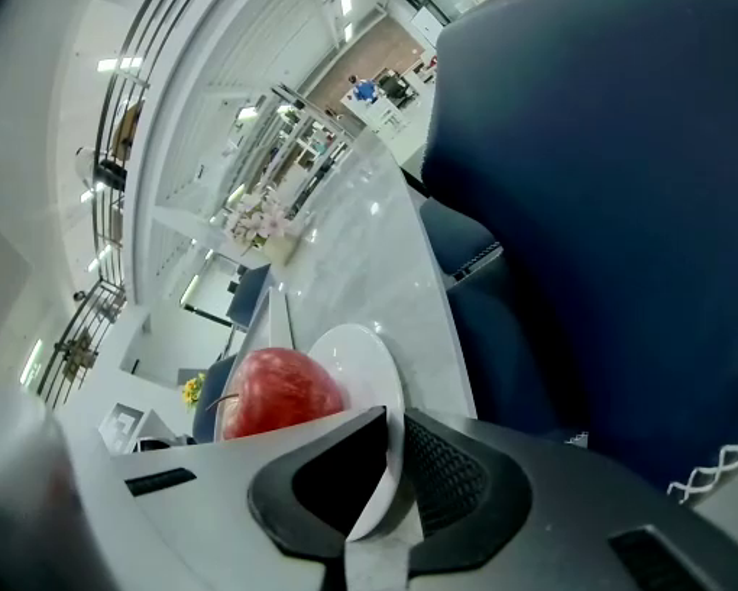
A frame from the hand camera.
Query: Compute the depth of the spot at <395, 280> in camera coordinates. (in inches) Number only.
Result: 6.7
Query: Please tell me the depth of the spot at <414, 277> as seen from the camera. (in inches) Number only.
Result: 6.0
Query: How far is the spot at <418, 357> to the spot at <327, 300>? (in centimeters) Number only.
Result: 15.8
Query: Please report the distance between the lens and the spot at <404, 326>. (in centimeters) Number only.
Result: 14.1
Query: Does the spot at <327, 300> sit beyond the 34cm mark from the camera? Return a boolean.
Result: False
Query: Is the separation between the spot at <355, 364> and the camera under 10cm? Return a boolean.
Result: False
